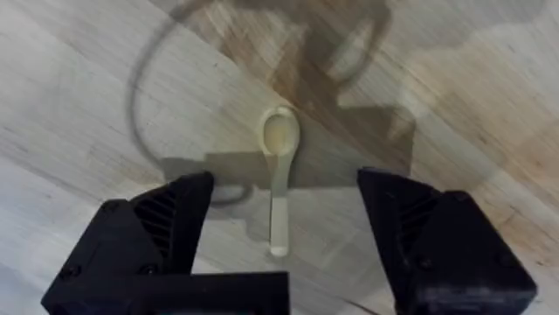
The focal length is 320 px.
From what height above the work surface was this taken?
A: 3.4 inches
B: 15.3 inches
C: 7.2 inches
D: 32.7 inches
C: 7.2 inches
